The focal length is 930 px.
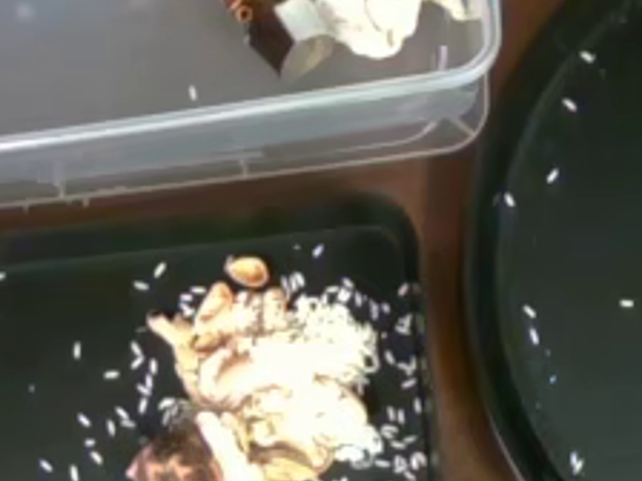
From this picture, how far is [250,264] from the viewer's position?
444 mm

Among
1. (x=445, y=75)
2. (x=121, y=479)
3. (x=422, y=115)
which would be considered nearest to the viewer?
(x=445, y=75)

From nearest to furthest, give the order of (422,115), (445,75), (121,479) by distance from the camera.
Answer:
(445,75), (422,115), (121,479)

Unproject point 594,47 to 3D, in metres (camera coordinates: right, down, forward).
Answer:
(0.130, -0.093, 0.428)

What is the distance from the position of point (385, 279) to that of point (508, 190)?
0.070 m

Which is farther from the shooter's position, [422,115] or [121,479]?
[121,479]

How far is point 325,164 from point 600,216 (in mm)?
131

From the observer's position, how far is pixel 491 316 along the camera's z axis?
41.8cm

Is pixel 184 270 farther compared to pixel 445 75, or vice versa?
pixel 184 270

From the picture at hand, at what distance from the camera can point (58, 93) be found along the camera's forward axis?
47.2 cm

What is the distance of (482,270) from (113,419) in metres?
0.180

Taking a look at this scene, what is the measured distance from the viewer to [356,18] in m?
0.418

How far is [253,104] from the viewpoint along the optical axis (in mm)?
352

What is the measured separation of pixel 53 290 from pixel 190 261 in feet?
0.210

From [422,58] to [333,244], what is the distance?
0.096 meters

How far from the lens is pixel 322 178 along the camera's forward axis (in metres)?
0.447

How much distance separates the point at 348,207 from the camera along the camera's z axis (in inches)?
17.33

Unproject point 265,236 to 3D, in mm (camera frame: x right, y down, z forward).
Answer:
(-23, -2, 447)

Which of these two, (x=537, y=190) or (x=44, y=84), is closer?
(x=537, y=190)

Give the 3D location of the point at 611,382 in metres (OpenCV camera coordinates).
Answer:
(0.132, 0.065, 0.409)

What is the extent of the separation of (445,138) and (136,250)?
152 millimetres

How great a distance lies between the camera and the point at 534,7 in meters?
0.441

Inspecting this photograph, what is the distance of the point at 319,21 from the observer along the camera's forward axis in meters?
0.421
